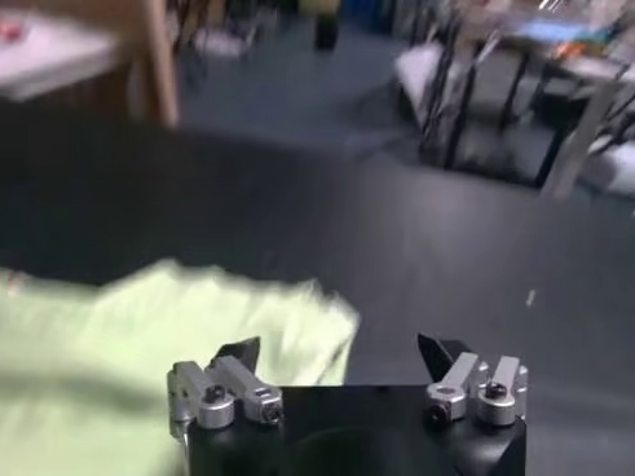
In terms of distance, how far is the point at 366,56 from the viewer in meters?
4.736

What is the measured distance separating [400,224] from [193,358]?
0.854ft

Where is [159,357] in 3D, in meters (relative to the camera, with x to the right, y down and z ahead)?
(-0.109, 0.082, 0.292)

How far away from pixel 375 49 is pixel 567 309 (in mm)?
5188

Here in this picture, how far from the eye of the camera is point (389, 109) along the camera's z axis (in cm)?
330.0

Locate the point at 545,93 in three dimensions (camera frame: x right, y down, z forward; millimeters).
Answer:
(1824, -1155, 3402)

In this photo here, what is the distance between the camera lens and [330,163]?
1.843ft

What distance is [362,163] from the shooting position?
56.7cm

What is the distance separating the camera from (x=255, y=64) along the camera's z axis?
4116 mm

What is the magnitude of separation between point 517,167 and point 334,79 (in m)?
1.945

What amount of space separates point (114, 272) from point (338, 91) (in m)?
3.477

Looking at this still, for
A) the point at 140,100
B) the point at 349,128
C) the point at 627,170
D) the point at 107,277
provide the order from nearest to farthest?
the point at 107,277 < the point at 140,100 < the point at 627,170 < the point at 349,128

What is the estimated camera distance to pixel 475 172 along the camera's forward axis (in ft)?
8.028

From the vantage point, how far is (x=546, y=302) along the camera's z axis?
1.229 ft

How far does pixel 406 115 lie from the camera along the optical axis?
3.210 meters

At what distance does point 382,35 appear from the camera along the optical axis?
579.1 cm

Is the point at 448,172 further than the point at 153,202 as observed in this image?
Yes

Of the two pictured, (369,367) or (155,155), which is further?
(155,155)

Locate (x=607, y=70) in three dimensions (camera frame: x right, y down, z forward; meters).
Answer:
(0.831, -0.480, 1.213)

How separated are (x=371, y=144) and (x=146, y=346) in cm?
255.1

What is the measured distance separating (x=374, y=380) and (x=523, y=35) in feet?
5.638

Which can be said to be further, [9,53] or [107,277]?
[9,53]

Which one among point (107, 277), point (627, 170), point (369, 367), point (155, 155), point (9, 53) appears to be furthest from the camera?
point (627, 170)
